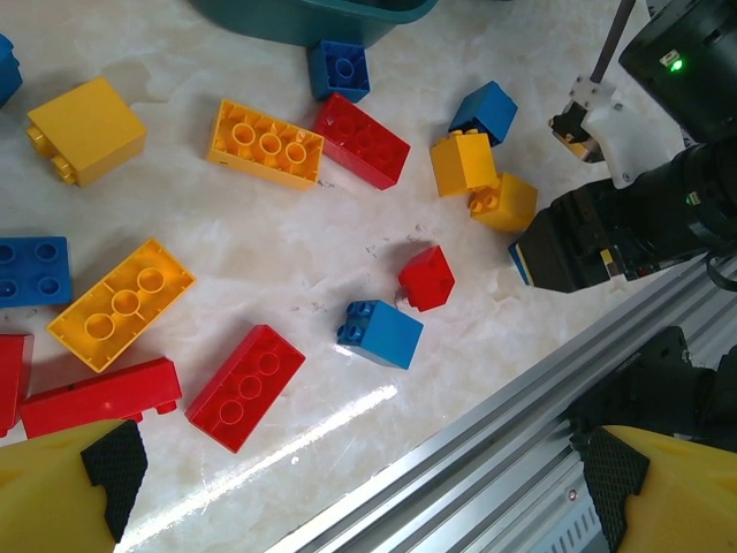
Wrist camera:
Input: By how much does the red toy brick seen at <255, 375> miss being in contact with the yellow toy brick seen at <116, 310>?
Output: Around 0.041 m
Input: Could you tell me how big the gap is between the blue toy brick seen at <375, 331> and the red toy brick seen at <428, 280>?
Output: Around 0.013 m
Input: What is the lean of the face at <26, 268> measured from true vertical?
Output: Around 86 deg
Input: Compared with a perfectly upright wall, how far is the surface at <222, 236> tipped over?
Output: Around 90 deg
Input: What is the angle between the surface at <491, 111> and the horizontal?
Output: Around 1 deg
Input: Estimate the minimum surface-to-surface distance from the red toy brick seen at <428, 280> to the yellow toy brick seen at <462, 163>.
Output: Around 0.043 m
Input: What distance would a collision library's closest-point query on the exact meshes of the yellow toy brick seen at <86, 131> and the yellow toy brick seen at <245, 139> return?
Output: Around 0.032 m
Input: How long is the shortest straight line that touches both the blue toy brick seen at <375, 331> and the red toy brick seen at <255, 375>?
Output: Around 0.031 m
